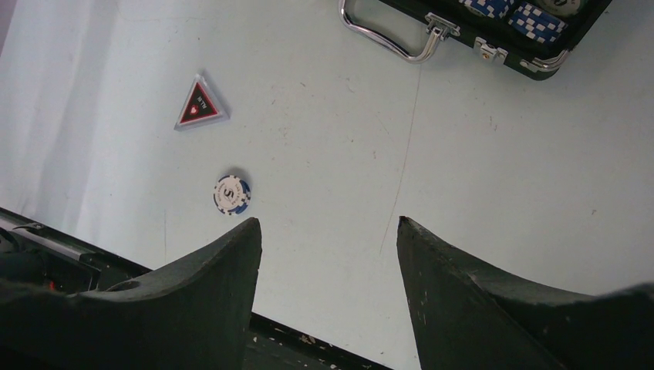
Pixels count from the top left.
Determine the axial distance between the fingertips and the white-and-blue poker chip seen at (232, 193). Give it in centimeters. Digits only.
13.7
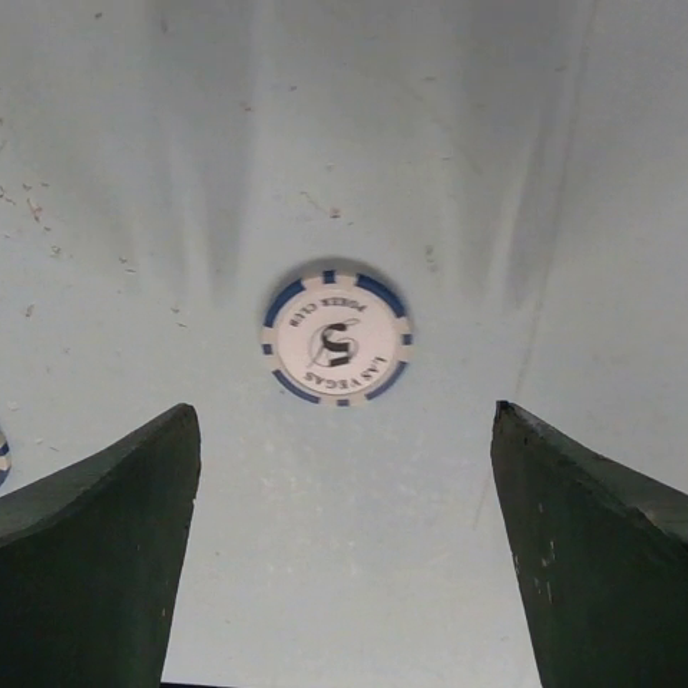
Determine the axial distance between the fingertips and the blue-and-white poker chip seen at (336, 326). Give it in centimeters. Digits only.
2.8
